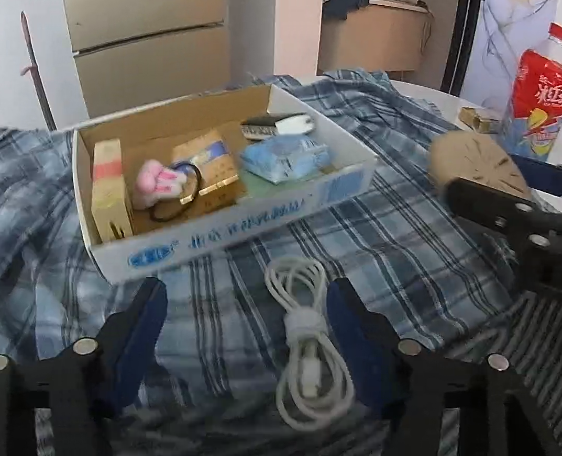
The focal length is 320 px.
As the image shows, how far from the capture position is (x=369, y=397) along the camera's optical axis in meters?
0.069

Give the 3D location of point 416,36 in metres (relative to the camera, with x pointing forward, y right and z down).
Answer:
(1.472, 0.805, -1.054)

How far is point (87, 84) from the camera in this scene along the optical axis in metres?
0.813

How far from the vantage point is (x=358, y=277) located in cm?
22.2

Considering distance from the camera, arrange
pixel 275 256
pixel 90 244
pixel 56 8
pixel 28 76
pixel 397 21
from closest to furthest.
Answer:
pixel 90 244, pixel 275 256, pixel 56 8, pixel 28 76, pixel 397 21

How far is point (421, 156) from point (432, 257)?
14.1cm

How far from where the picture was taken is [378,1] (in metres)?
1.197

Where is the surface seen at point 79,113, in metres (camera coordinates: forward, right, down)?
(1.265, -0.969, -0.547)

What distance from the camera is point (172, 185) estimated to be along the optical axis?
0.235 meters

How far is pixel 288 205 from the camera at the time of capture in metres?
0.236

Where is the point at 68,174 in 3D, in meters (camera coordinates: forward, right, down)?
(0.275, -0.216, -0.052)

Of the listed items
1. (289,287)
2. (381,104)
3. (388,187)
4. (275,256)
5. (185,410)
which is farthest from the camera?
(381,104)

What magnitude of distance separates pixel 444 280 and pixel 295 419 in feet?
0.506

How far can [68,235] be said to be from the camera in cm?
22.3

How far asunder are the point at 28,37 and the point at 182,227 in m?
1.147

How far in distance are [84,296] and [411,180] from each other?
1.023 ft

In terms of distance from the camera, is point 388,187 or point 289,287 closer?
point 289,287

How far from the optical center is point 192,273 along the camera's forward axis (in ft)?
0.702

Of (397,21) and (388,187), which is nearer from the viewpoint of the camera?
(388,187)

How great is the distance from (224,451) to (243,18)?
156.4 cm

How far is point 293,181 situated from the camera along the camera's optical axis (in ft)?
0.917

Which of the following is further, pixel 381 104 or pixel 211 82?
pixel 211 82

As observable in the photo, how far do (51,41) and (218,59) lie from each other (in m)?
0.808
